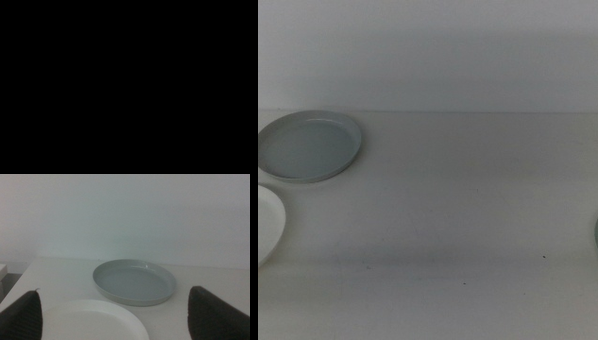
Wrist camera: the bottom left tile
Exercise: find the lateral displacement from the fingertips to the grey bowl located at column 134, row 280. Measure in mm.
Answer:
From here, 59 millimetres to the right.
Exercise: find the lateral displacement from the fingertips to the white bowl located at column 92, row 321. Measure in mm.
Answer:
From here, 31 millimetres to the left.
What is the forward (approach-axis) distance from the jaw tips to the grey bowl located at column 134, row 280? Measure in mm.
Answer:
It's 386 millimetres.
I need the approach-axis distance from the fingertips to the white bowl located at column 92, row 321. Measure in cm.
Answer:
Estimated 23.7 centimetres.
